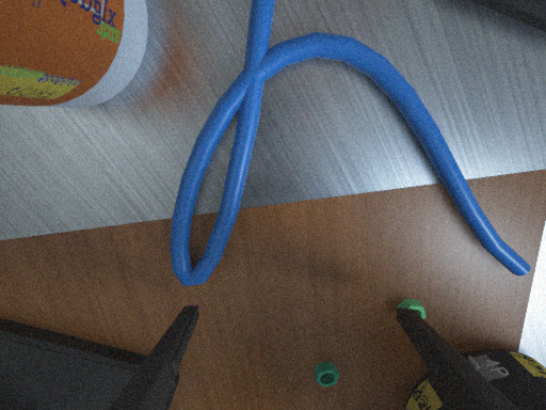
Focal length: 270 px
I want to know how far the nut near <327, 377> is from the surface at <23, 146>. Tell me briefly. Measured point to point, the nut near <327, 377> and the surface at <23, 146> are 16cm apart.
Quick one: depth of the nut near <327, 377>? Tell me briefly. Relative to the camera, the nut near <327, 377> sits at a depth of 13cm.
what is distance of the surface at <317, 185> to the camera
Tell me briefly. Looking through the camera, the surface at <317, 185> is about 10cm away.
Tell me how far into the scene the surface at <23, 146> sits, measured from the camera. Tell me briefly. The z-distance from the camera to the surface at <23, 146> is 9cm.
